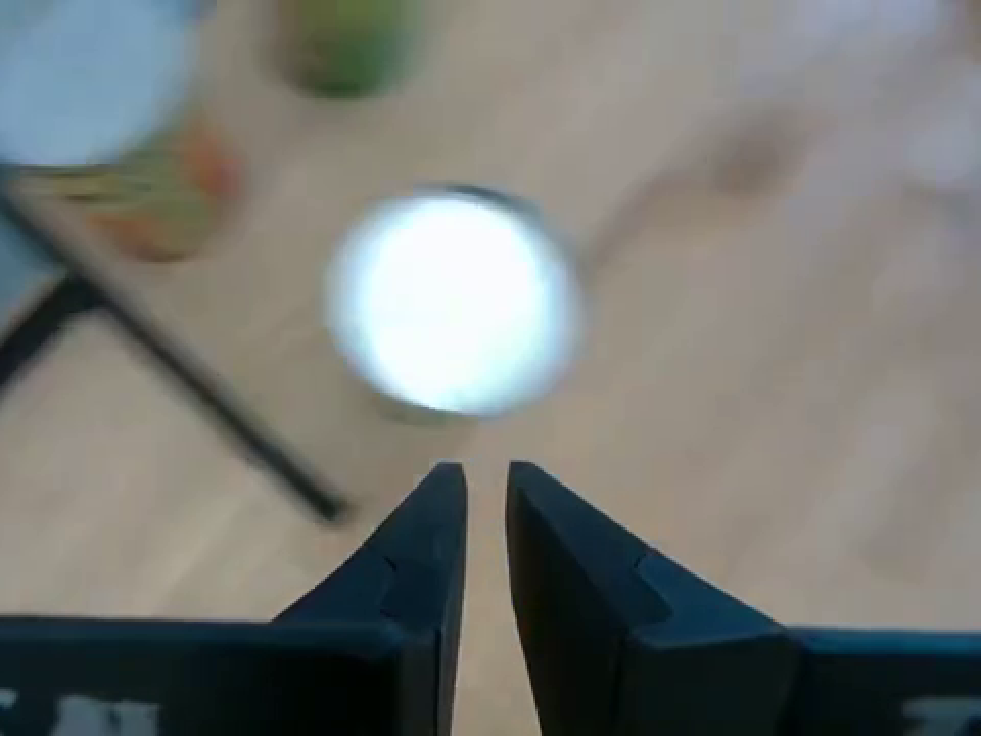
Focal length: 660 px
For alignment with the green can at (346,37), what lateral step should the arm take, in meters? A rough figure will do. 0.04 meters to the left.
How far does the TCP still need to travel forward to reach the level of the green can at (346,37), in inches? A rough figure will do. 7 inches.
